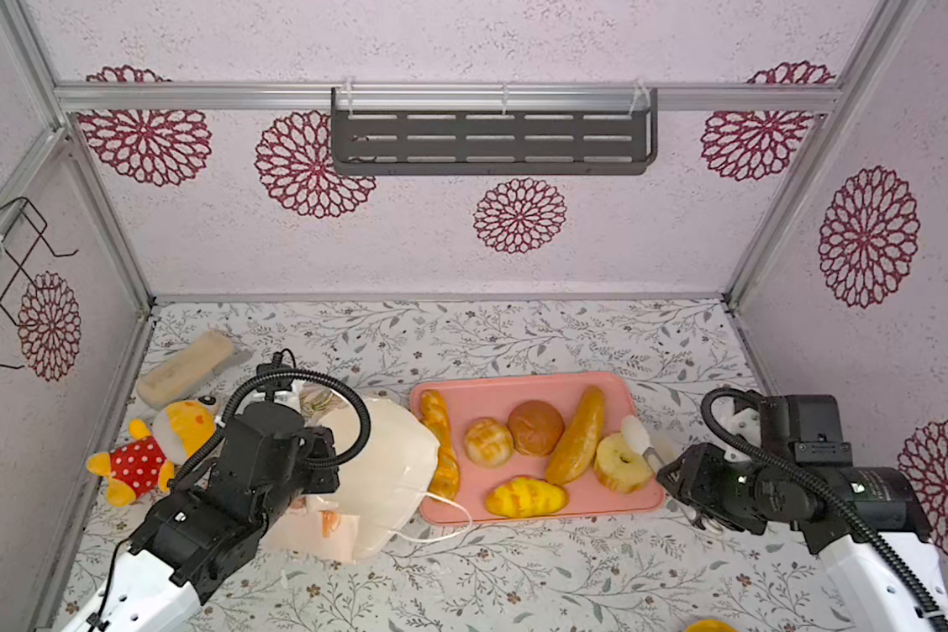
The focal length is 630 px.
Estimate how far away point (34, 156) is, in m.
0.915
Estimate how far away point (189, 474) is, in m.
0.568
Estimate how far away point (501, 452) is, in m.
0.974
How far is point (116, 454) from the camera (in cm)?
95.6
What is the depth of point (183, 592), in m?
0.493
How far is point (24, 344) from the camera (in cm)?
91.4
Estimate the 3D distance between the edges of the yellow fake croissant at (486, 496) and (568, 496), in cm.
12.3
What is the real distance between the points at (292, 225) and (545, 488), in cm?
64.9
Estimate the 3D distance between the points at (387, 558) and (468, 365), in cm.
38.6
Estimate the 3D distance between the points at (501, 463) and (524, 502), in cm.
8.5
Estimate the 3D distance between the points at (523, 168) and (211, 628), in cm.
79.7
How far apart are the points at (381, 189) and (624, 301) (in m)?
0.530
